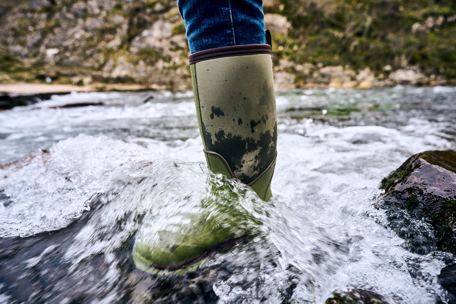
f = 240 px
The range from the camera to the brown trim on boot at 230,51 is 41.9cm.
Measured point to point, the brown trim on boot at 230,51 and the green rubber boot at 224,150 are 18.3cm apart.
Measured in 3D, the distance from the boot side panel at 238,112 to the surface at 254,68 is 8.5cm.
